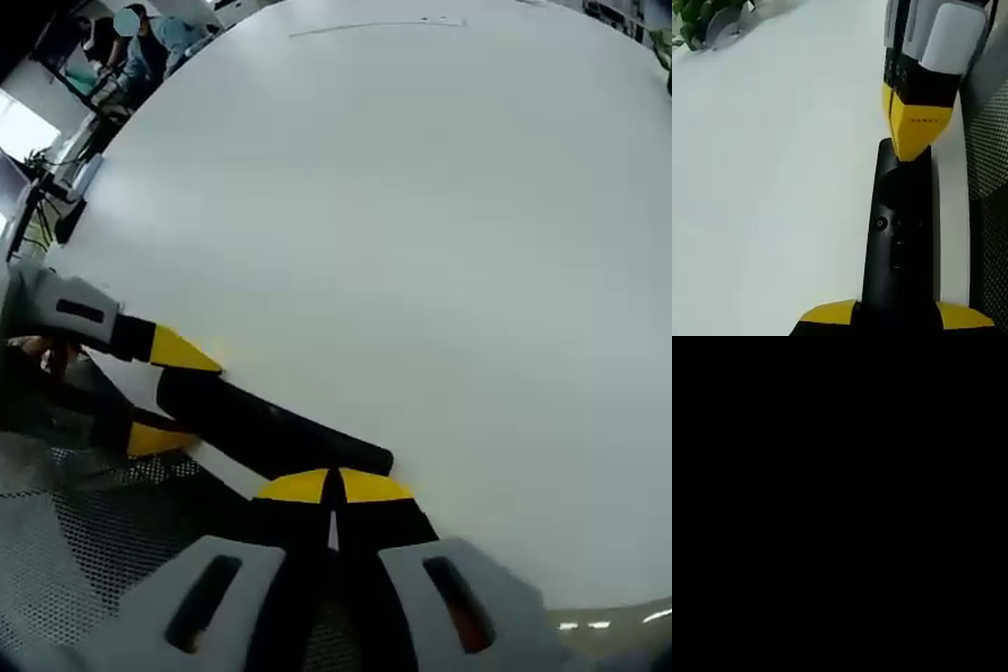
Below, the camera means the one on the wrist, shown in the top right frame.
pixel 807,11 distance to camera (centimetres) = 47.6
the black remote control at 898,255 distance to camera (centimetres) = 11.5
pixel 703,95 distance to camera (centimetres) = 32.9
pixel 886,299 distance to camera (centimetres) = 10.2
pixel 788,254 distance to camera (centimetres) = 15.1
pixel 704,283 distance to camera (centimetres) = 15.1
